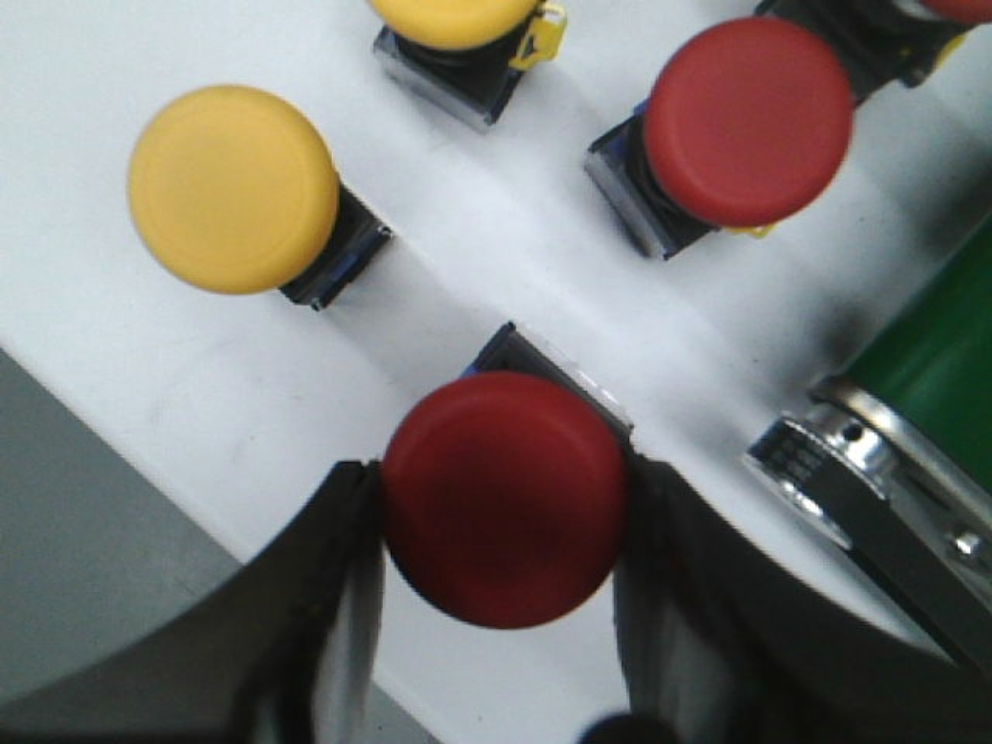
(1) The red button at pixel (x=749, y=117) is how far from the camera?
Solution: I'd estimate 0.141 meters.
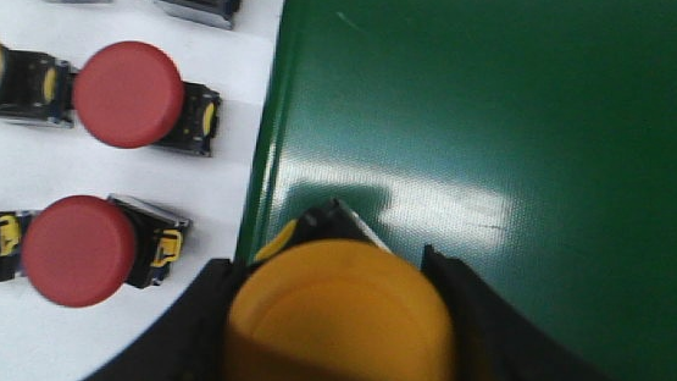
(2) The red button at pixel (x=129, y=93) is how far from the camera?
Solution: I'd estimate 0.211 meters.
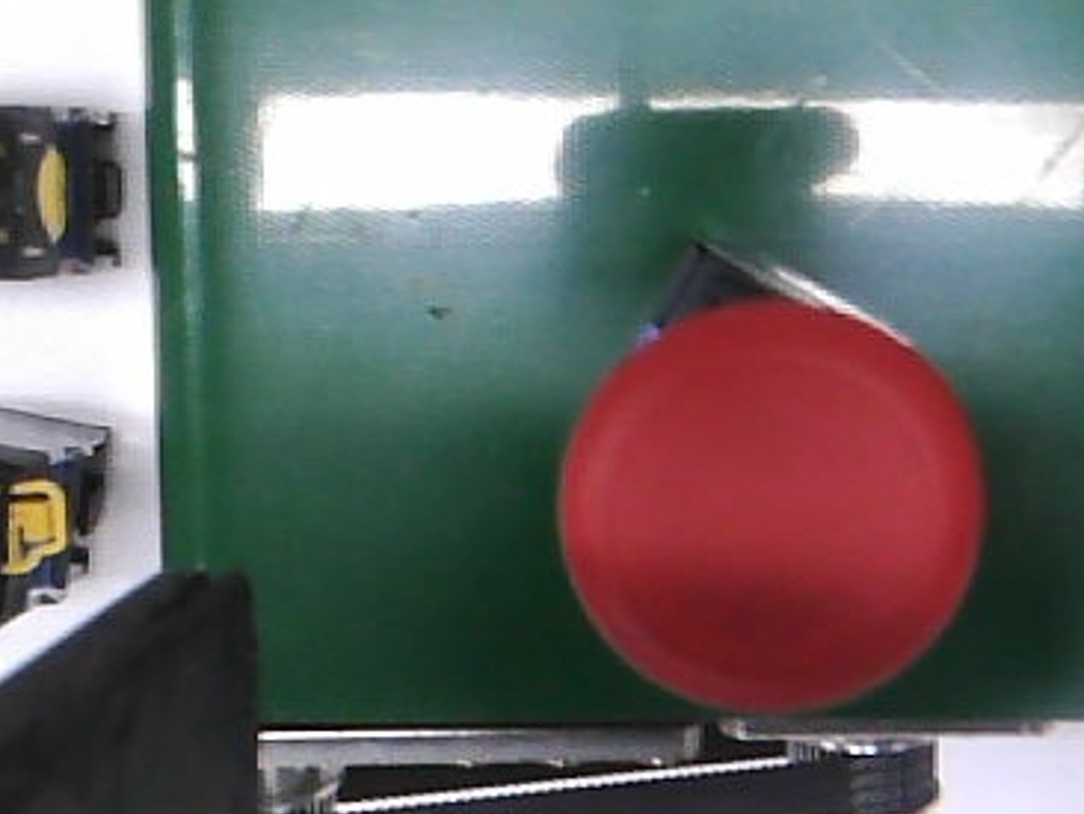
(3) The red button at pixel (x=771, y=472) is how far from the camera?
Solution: I'd estimate 0.120 meters.
